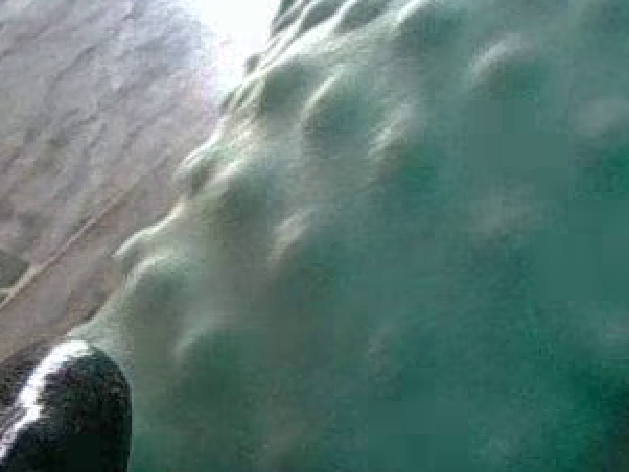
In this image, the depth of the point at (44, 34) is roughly 107.3 cm.
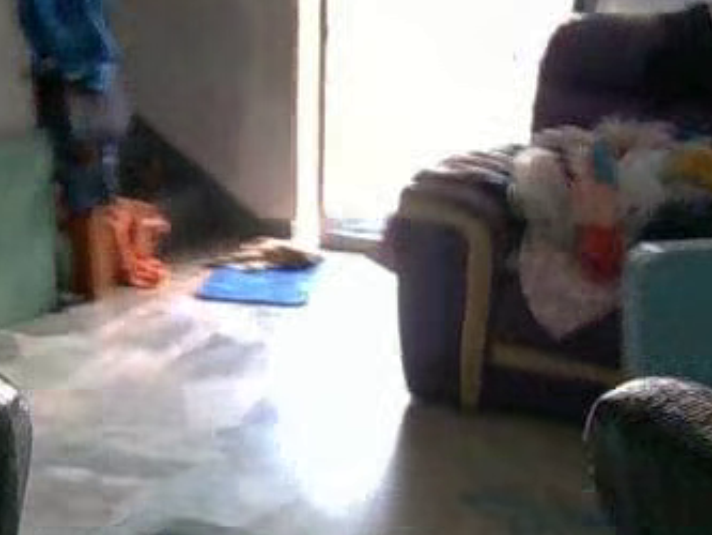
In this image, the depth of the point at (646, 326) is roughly 111.9 cm.
